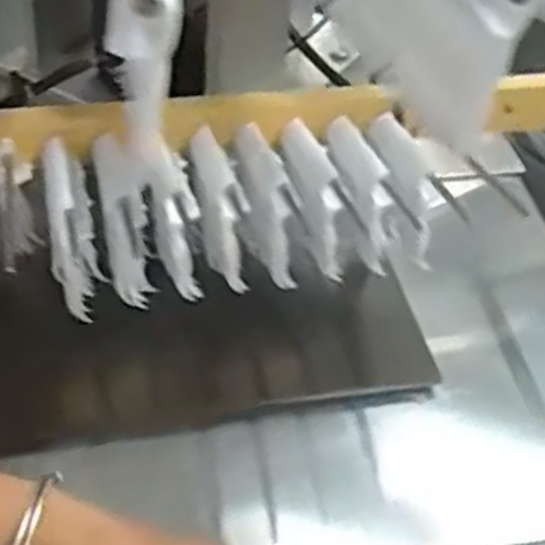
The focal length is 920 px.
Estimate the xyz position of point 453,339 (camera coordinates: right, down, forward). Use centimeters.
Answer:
(14.7, 5.4, 75.1)

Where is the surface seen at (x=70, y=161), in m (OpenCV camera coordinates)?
(-0.115, -0.063, 0.519)

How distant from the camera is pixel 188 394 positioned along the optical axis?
54.9 cm

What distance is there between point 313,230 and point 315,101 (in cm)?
9.8

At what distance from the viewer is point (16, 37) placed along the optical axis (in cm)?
79.9

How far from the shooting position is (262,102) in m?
0.551

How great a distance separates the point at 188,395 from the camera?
54.9 cm

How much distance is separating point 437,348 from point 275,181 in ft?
1.062

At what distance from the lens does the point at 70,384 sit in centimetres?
54.4

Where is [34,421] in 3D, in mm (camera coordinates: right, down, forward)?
(-139, 86, 533)

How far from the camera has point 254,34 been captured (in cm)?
72.5

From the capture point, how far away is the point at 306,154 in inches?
20.00

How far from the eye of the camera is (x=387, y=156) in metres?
0.531

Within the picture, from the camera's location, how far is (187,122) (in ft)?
1.820
